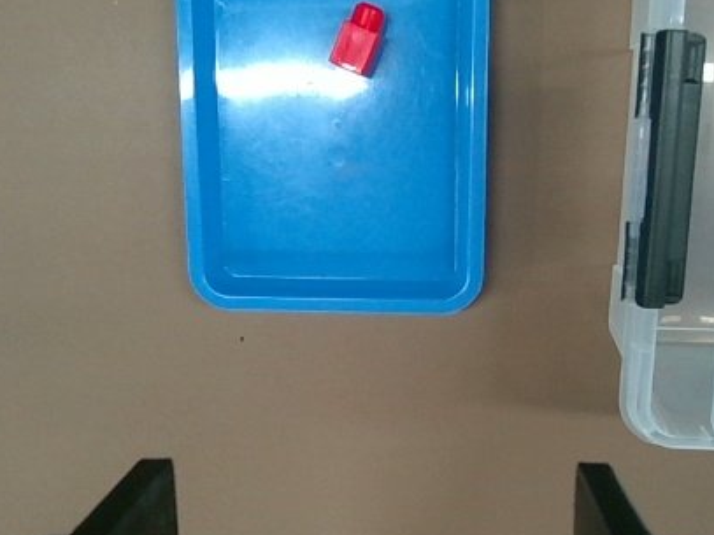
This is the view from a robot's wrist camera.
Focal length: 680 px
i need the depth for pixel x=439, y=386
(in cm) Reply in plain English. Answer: Around 64.7cm.
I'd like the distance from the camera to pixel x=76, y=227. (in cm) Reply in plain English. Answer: Looks like 66.2cm.
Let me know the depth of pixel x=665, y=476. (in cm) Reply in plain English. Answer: Its depth is about 63.6cm.
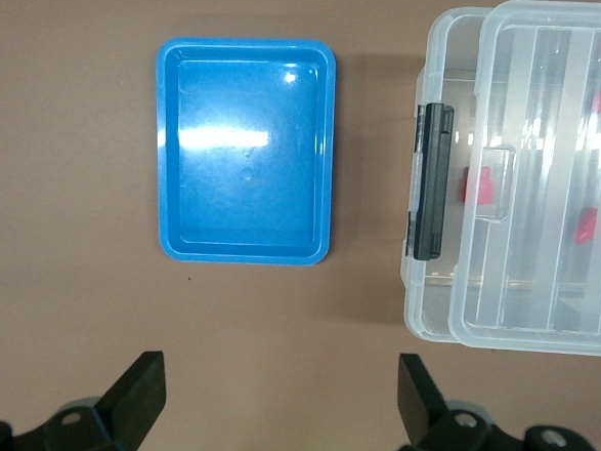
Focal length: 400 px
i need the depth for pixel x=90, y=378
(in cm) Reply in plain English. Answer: Around 68.7cm.
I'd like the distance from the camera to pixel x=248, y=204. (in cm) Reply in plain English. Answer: Looks like 63.3cm.
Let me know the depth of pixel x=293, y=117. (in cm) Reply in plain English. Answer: Its depth is about 61.2cm.
